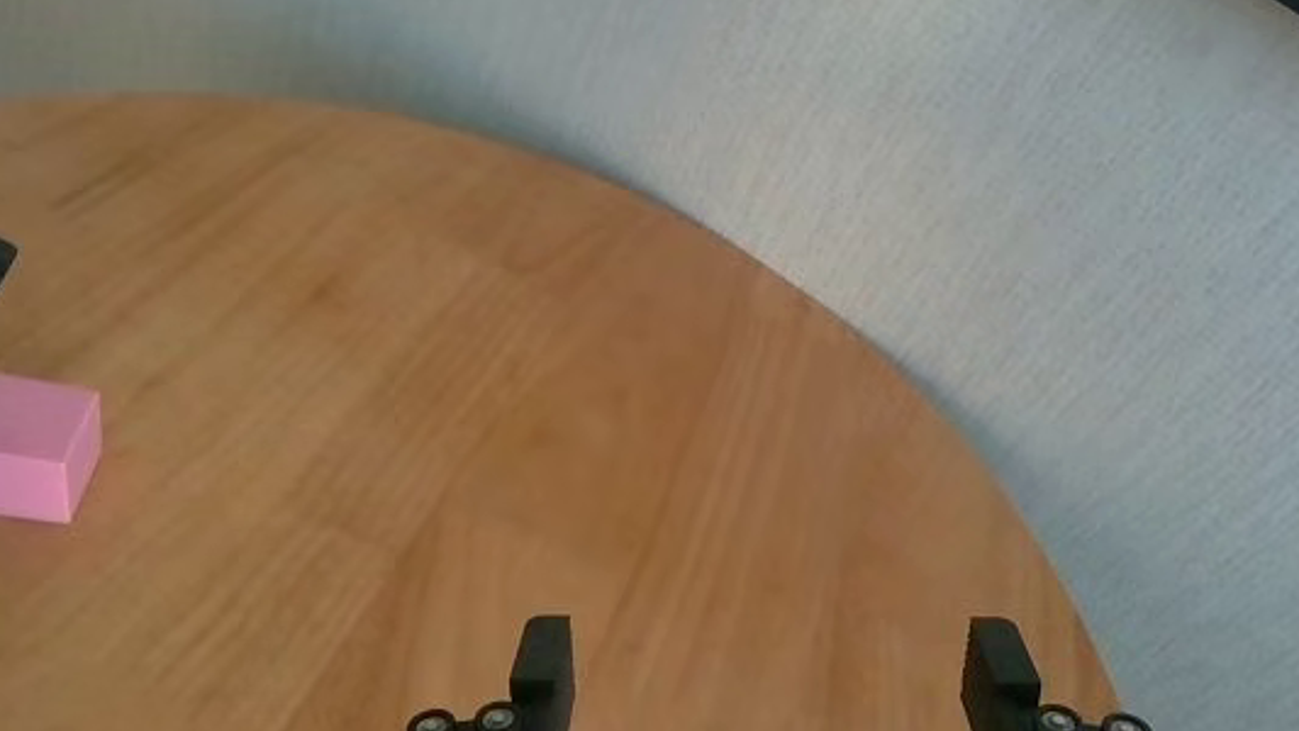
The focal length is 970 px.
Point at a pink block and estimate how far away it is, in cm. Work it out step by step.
Pixel: (20, 447)
Edge pixels: (9, 516), (33, 382)
Size in the image = √((33 − 9)² + (516 − 382)²) = 136 px
Real size ≈ 4.1 cm
Distance = focal length × real size / size in the image = 970 × 4.1 / 136 = 29.2 cm
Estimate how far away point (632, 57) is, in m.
0.520
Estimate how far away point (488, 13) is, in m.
0.548
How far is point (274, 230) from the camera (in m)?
0.417
